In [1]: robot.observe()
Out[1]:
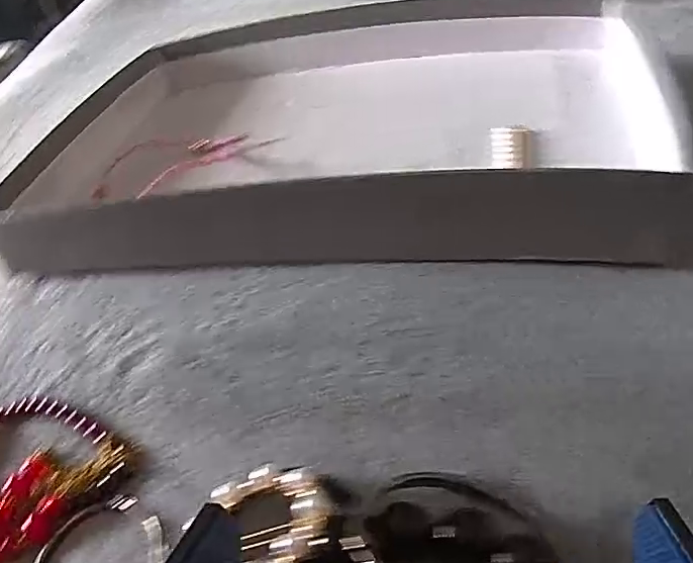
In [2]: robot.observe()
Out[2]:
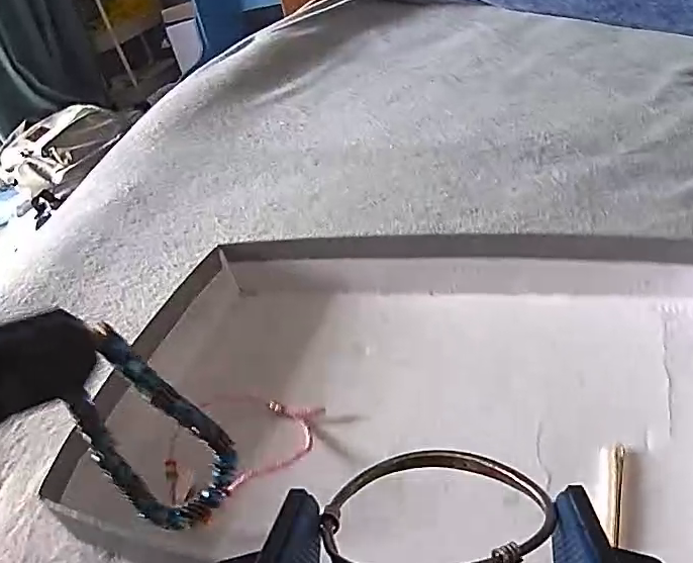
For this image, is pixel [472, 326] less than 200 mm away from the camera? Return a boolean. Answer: False
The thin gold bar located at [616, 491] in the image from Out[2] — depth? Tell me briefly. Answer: Approximately 205 mm.
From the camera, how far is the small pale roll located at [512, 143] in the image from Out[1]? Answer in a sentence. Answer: I'd estimate 250 mm.
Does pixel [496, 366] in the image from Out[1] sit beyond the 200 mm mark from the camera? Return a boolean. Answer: False
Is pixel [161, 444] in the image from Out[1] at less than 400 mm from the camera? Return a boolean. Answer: True
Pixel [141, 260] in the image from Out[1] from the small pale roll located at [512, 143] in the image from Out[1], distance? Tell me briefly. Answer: Looks like 158 mm.
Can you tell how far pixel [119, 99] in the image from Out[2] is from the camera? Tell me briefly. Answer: 2025 mm or so.
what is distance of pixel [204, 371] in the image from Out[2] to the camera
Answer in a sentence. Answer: I'd say 333 mm.
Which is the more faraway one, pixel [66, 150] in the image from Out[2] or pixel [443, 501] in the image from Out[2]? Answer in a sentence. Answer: Pixel [66, 150] in the image from Out[2] is further.
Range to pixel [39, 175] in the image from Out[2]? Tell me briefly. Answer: 1488 mm, roughly.
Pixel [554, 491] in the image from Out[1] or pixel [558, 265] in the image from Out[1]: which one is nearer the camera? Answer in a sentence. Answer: Pixel [554, 491] in the image from Out[1] is nearer.
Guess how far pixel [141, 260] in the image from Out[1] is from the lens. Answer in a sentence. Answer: It's roughly 240 mm from the lens.
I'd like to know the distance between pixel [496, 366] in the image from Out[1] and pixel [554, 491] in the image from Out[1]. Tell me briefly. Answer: approx 43 mm
